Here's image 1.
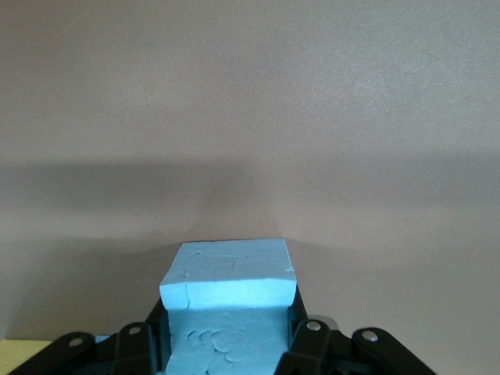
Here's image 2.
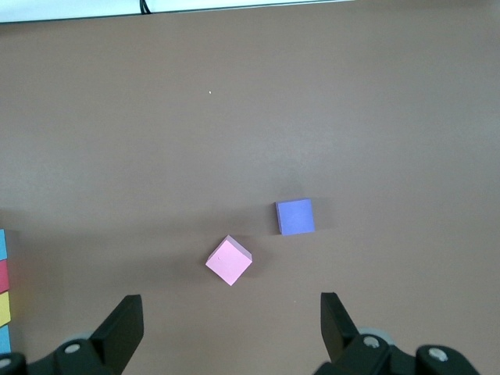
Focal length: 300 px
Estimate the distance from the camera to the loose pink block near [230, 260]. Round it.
approx. 55 centimeters
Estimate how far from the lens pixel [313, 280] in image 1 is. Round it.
approx. 19 centimeters
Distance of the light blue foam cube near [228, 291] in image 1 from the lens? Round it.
approx. 13 centimeters
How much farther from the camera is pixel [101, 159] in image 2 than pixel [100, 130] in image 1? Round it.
43 centimeters
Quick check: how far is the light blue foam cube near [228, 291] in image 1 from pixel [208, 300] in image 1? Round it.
approx. 1 centimeter
